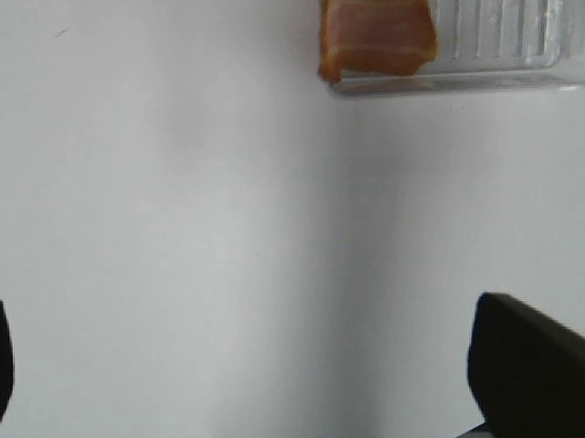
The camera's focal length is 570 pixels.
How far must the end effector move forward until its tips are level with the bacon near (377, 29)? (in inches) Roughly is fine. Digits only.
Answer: 8
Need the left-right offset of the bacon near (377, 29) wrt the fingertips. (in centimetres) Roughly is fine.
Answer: 7 to the right
